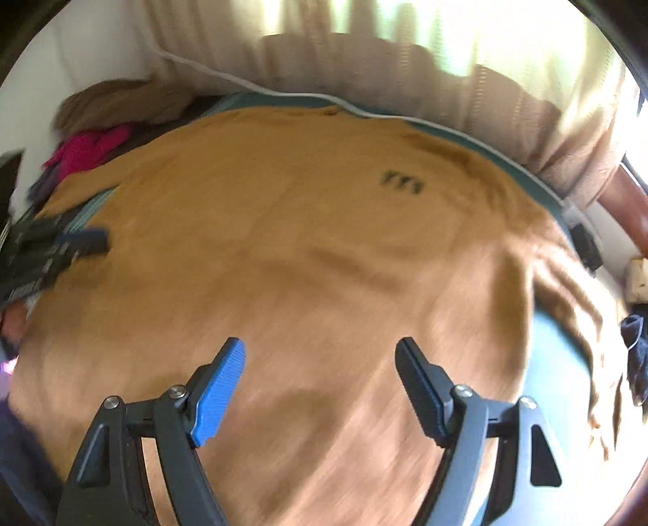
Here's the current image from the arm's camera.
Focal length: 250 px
[request] Find out if the point at <465, 136> is farther than 10 cm from the camera
A. No B. Yes
[reply] B
[request] Estimate the true distance between the point at <435, 149> and the point at <480, 416>.
A. 31.7 cm B. 17.5 cm C. 103.4 cm D. 57.2 cm
[reply] A
[request] Guess how far the point at <480, 416> is from the lens.
A. 5.6 cm B. 3.4 cm
[reply] A
[request] How far away from the viewer does the point at <494, 284> sit?
A. 33.8 cm B. 60.5 cm C. 18.8 cm
[reply] C
[request] Could you work out the distance between the point at <186, 411> and the point at <215, 399>?
[reply] 1.5 cm
[request] Depth reading at the point at <435, 149>?
A. 7.7 cm B. 27.0 cm C. 14.4 cm
[reply] B
[request] distance the point at <465, 136> and the point at <494, 284>
A. 26.6 cm B. 53.2 cm
[reply] A
[request] Is the distance from the camera to the point at <443, 151> smaller than the distance from the camera to the point at <215, 399>?
A. Yes B. No
[reply] B
